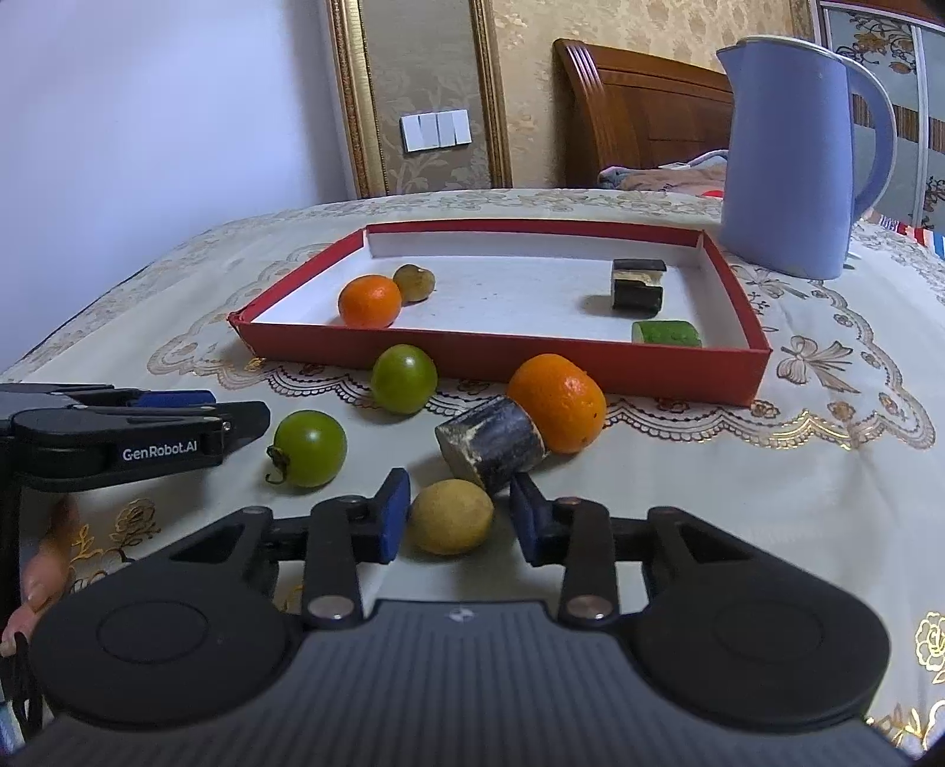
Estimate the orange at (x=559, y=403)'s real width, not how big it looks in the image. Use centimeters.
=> 2.9 centimeters
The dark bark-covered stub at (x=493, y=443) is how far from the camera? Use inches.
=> 6.2 inches
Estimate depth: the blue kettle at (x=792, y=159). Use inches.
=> 10.8 inches
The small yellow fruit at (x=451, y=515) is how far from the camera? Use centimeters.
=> 14.2 centimeters
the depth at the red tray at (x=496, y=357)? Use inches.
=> 8.6 inches
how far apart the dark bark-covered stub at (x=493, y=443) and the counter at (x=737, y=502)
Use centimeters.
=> 10.5 centimeters
